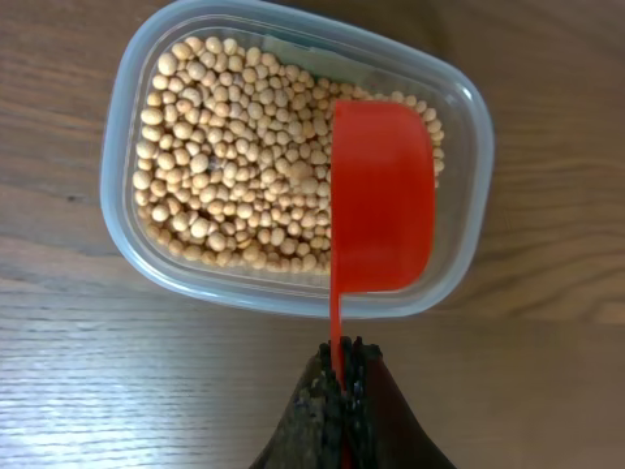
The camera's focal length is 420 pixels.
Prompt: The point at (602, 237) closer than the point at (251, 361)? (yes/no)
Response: no

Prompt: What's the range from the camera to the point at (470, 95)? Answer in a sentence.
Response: It's 7.4 in away.

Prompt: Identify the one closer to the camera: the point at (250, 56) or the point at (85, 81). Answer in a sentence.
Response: The nearer one is the point at (250, 56).

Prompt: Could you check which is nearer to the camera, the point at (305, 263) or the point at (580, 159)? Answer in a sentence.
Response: It looks like the point at (305, 263) is nearer.

